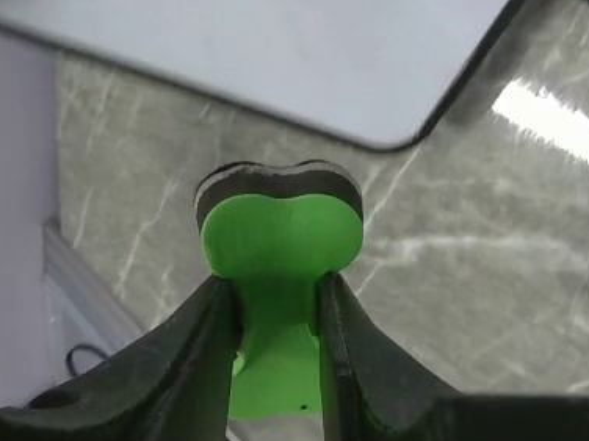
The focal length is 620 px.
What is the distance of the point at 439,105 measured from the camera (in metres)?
0.26

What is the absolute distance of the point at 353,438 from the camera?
0.07 m

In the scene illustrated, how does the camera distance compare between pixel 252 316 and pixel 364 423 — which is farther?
pixel 252 316

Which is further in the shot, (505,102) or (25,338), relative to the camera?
(25,338)

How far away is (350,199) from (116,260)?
0.49m

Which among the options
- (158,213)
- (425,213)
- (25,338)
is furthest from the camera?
(25,338)

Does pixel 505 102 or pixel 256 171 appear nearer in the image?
pixel 256 171

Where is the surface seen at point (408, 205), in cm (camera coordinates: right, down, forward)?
(5.8, -0.8, 31.3)

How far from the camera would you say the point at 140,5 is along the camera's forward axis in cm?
22.2

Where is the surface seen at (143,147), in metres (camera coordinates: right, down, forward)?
(-0.120, -0.058, 0.488)

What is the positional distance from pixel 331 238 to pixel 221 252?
24mm

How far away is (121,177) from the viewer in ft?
1.74

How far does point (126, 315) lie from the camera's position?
0.61 meters

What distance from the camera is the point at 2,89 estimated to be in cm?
56.5

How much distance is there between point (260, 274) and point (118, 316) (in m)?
0.52

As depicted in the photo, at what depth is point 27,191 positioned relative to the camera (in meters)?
0.65

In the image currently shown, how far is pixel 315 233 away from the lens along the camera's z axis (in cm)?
13.2

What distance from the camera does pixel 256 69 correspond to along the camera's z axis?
0.24m

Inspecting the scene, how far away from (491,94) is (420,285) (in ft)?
0.36

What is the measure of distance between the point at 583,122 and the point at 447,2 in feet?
0.23

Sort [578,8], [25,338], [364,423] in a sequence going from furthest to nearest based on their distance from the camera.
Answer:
1. [25,338]
2. [578,8]
3. [364,423]

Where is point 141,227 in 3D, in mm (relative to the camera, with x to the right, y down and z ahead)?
(-131, 6, 530)
